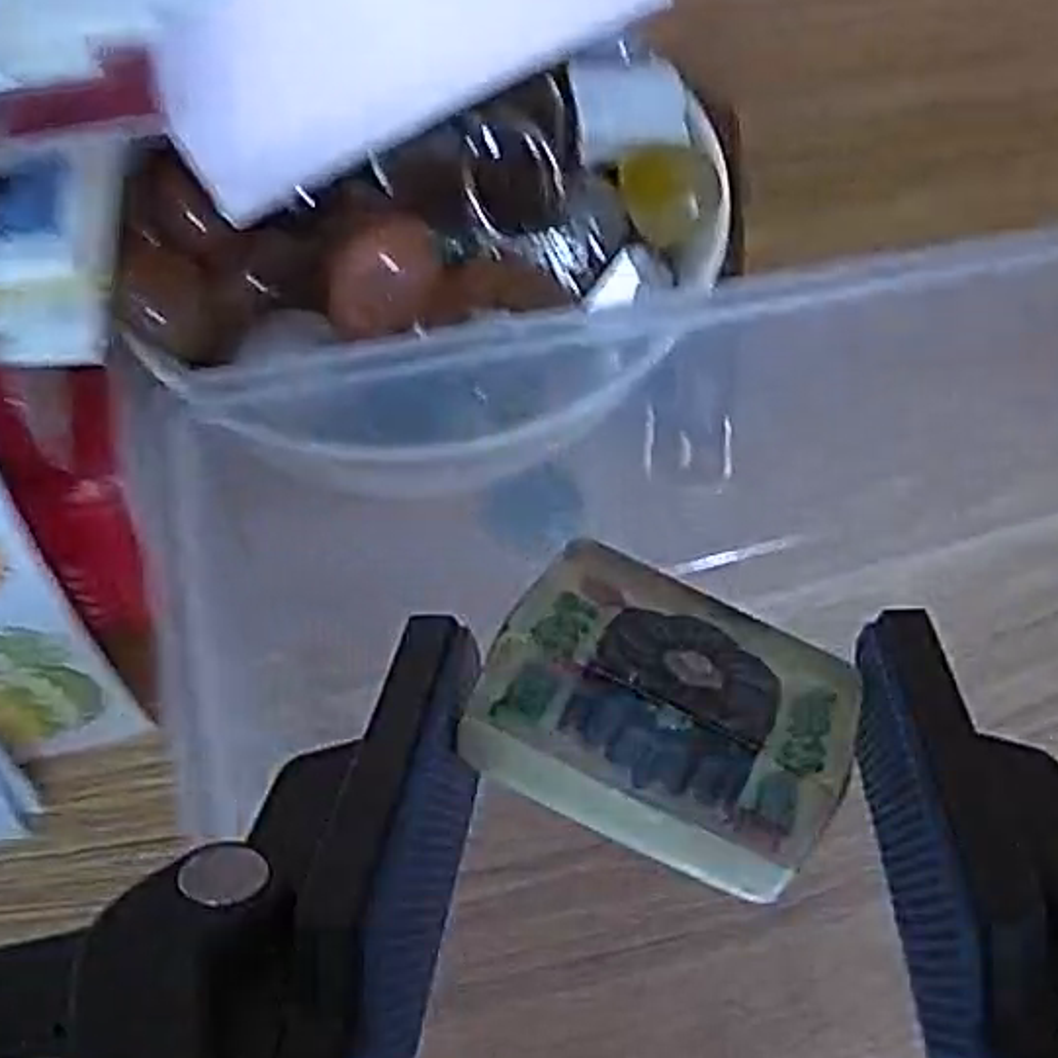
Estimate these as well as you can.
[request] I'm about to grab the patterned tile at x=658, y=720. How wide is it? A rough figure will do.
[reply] 4 cm.
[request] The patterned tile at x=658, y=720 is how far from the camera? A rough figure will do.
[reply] 11 cm.
